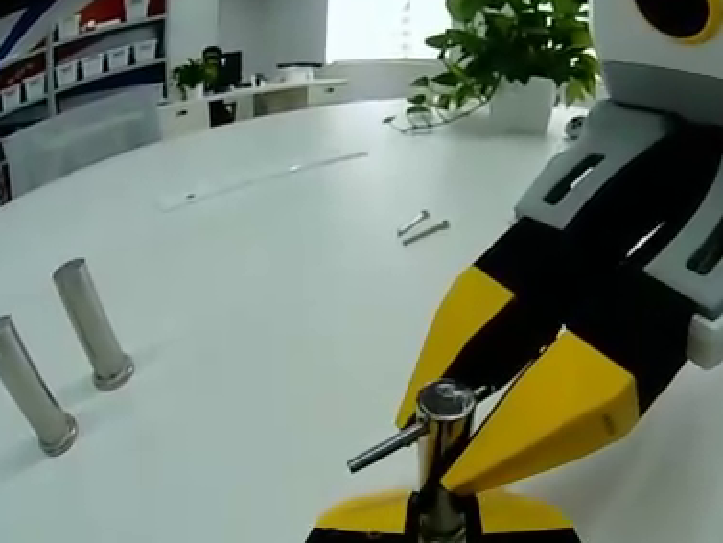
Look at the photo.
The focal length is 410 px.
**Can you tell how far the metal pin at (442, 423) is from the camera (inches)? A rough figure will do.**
The metal pin at (442, 423) sits about 3 in away.

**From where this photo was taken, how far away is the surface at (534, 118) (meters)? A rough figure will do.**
Roughly 0.75 m.

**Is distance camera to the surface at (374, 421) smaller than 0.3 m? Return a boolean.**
True

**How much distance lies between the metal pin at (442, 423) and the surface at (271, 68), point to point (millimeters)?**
Straight line: 5199 mm.

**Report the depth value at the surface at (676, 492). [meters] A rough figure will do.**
Approximately 0.11 m.

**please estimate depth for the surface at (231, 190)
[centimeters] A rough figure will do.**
About 45 cm.

